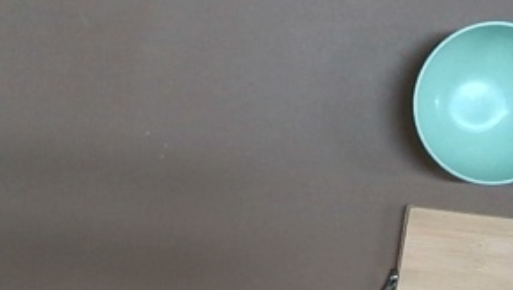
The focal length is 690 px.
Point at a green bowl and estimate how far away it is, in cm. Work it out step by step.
Location: (496, 95)
Edges: (494, 22), (494, 184)
Size in the image = 184 - 22 = 162 px
Actual size: about 13.5 cm
Depth = focal length * actual size / size in the image = 690 * 13.5 / 162 = 57.5 cm
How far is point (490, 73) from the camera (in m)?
0.60
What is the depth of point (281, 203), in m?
0.62
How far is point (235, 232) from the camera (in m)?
0.62
